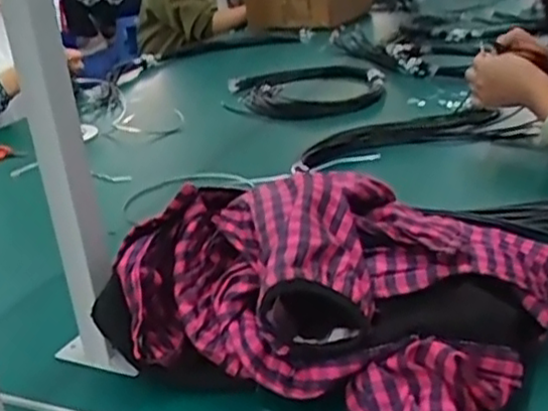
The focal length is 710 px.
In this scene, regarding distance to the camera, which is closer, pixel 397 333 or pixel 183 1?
pixel 397 333

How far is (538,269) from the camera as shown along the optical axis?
2.164 ft

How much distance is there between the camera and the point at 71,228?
2.054 feet

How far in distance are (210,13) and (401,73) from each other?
47.36 inches

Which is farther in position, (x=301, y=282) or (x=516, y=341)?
(x=516, y=341)

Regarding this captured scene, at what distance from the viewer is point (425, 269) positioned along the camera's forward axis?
59.2 centimetres

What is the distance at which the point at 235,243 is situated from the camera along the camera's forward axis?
64.0 cm

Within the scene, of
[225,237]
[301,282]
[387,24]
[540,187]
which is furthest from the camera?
[387,24]

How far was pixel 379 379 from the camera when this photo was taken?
535 mm

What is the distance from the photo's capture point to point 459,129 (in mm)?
1140

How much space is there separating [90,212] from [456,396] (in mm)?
344

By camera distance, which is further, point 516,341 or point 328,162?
point 328,162

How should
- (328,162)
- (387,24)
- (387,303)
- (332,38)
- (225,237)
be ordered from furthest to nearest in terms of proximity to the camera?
(387,24) > (332,38) > (328,162) > (225,237) > (387,303)

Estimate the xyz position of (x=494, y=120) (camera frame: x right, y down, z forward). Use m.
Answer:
(0.345, -0.134, 1.111)

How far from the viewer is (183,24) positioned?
2.67m

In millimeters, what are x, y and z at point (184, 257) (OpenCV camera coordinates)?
(-80, 47, 637)

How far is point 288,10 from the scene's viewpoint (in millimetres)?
2635

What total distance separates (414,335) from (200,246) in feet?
0.77

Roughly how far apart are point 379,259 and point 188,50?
1.72 meters

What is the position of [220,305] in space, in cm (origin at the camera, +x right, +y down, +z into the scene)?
(-4.6, 8.6, 60.8)

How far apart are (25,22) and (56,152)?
0.356 ft

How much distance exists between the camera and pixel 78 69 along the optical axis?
1.74 meters

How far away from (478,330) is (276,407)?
176 mm
